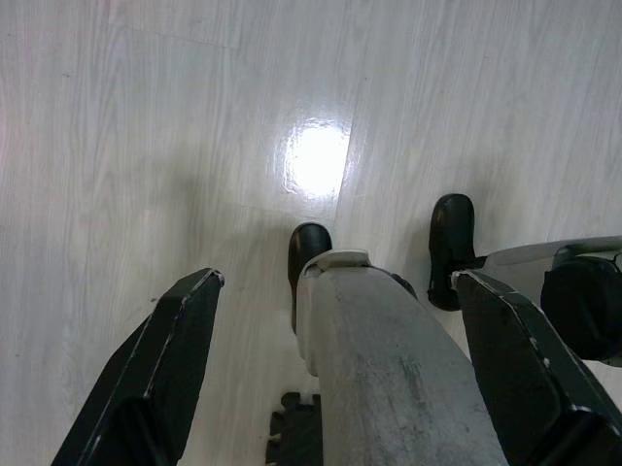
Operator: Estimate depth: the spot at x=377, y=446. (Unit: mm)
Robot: 115 millimetres
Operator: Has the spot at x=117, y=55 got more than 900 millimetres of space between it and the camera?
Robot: Nope
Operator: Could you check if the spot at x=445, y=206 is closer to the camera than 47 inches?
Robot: Yep
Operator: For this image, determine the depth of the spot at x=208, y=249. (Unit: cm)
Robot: 63.3 centimetres
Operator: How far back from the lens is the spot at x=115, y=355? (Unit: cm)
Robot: 7.6 centimetres
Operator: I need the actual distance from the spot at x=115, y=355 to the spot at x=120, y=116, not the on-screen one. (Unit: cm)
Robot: 60.6 centimetres
